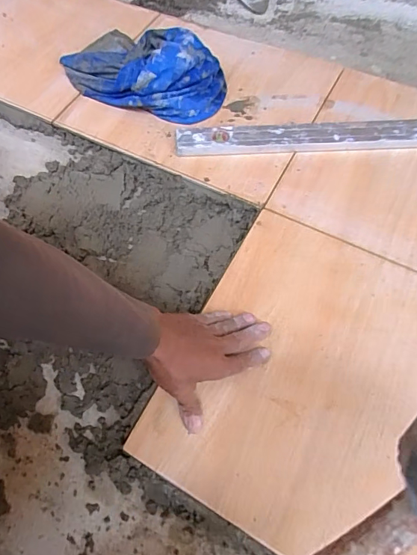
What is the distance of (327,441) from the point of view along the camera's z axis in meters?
0.51

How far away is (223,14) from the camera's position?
982 mm

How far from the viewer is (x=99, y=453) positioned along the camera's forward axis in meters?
0.48

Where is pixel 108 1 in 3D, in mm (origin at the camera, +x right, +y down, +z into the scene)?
(-232, -630, 919)

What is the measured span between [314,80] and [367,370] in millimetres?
540

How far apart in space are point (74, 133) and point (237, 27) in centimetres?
50.4

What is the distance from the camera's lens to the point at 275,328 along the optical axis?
566 mm

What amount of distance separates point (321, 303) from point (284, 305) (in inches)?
1.86

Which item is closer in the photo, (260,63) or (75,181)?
(75,181)

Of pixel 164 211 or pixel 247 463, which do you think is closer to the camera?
pixel 247 463

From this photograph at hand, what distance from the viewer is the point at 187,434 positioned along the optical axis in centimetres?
48.2

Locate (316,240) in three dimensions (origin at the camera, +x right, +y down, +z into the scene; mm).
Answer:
(144, -53, 641)

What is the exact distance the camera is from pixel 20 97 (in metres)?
0.74

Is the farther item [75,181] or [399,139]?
[399,139]

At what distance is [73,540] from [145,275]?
0.34 metres

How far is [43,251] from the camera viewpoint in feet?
1.00

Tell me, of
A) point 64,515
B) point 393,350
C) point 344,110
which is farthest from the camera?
point 344,110

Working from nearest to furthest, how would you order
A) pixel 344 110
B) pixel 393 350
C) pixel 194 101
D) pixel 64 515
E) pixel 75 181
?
pixel 64 515, pixel 393 350, pixel 75 181, pixel 194 101, pixel 344 110

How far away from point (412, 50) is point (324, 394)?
783mm

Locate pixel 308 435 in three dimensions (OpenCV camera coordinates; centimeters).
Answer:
(10.4, 17.5, 50.5)

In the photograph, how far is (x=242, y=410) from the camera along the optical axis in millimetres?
503

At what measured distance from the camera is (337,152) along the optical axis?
737 mm

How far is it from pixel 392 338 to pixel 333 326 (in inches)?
2.63
